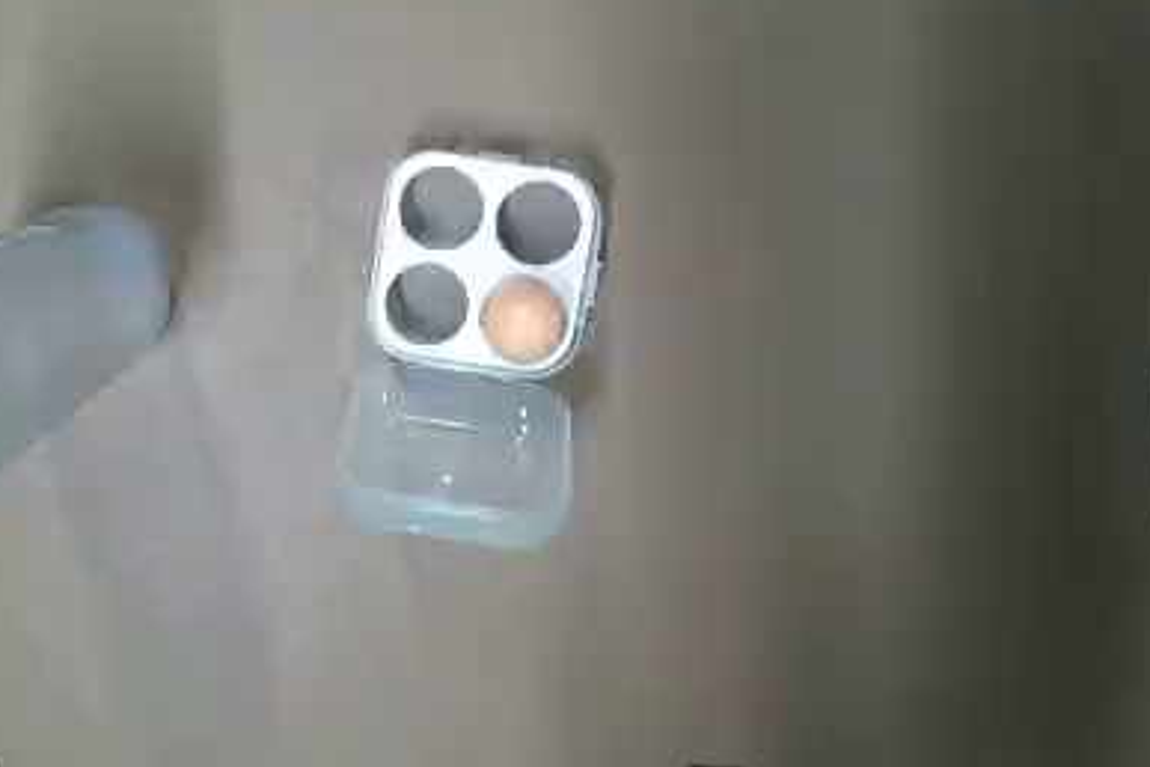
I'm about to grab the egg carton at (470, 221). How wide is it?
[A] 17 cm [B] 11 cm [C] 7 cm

B

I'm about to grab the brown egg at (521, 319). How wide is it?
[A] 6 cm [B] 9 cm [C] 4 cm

C

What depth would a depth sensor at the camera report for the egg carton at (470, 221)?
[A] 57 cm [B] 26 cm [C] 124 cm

A

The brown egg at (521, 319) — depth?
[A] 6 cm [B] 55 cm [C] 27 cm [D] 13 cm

B

